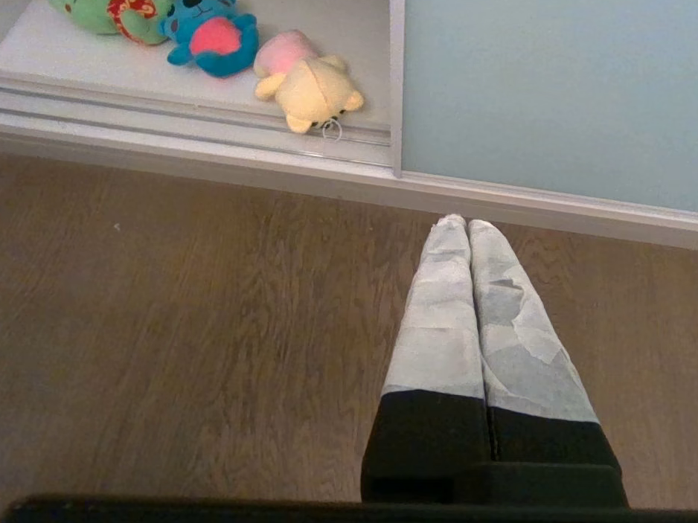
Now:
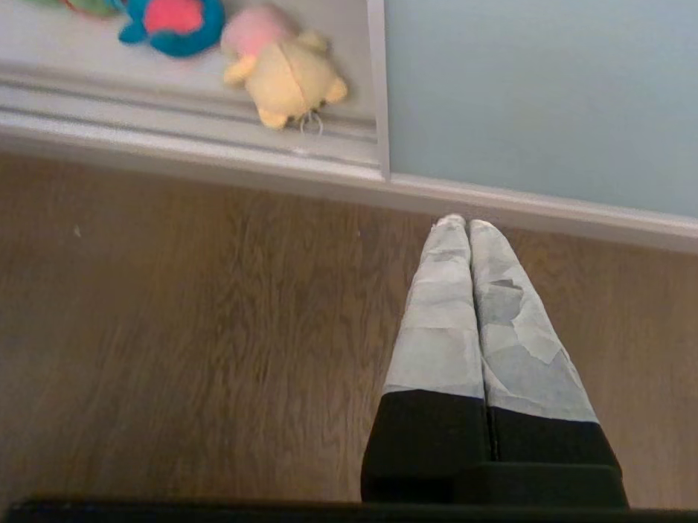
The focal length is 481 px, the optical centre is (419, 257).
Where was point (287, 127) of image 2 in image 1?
[310, 133]
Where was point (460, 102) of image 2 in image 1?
[464, 95]
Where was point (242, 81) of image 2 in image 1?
[273, 94]
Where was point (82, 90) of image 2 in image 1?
[130, 103]
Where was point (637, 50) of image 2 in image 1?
[606, 43]
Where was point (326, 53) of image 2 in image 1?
[345, 72]
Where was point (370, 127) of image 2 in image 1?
[385, 133]
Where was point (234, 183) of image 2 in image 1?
[259, 185]
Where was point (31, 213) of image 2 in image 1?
[76, 210]
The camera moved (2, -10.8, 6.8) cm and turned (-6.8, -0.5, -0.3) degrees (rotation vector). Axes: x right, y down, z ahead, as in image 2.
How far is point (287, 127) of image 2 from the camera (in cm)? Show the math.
Match in image 1: (310, 133)
Lens distortion: small
Corrected for the turn = (310, 133) rotated by (6.8, 0.5, 0.3) degrees = (311, 70)
Disparity in y = 70 - 127 = -57 px
Pixels from centre = 70 - 257 = -187 px
Depth = (focal length * move down - pixels from centre * move ahead) / disparity = (481 * (-10.8) - (-187) * 6.8) / (-57) = (-5194.8 - (-1271.6)) / (-57) = -3923.2 / (-57) = 68.8 cm
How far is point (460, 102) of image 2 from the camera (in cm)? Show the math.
Match in image 1: (464, 95)
Lens distortion: small
Corrected for the turn = (464, 95) rotated by (6.8, 0.5, 0.3) degrees = (472, 29)
Disparity in y = 29 - 102 = -73 px
Pixels from centre = 29 - 257 = -228 px
Depth = (focal length * move down - pixels from centre * move ahead) / disparity = (481 * (-10.8) - (-228) * 6.8) / (-73) = (-5194.8 - (-1550.4)) / (-73) = -3644.4 / (-73) = 49.9 cm
